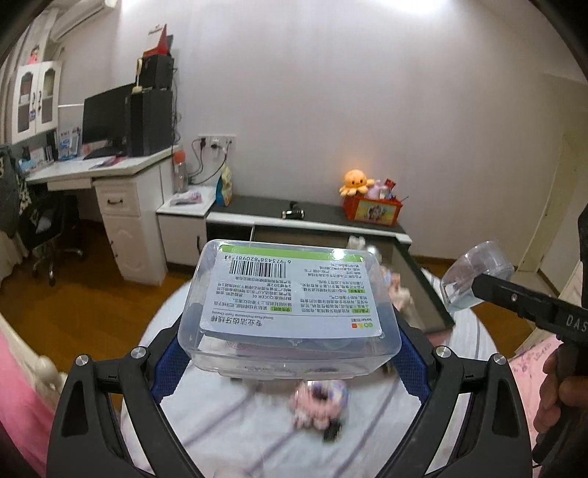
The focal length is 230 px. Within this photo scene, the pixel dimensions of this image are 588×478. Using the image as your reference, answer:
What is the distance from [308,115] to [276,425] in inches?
53.63

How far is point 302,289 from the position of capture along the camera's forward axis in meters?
0.089

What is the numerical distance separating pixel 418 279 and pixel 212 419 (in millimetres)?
350

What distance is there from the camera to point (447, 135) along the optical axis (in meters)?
1.162

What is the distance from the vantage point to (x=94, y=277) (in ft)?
3.608

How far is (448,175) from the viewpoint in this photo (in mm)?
1320

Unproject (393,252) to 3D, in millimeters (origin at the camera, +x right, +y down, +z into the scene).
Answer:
(206, 21, 414)

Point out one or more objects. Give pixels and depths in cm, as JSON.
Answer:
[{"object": "pink box", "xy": [422, 279], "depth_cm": 31.6}]

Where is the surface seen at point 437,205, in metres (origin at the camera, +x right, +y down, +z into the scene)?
(1.137, -0.276, 1.449)

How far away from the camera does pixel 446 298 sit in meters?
0.155

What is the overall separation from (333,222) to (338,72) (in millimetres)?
896

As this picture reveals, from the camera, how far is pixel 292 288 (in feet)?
0.292

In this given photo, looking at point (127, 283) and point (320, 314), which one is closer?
point (320, 314)

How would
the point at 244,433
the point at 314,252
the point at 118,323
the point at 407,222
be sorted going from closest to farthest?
the point at 314,252 < the point at 244,433 < the point at 118,323 < the point at 407,222

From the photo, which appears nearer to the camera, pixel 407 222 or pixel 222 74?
pixel 222 74

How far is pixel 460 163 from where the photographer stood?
4.124 feet

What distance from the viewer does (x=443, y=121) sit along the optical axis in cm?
111.6

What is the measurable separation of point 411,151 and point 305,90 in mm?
777
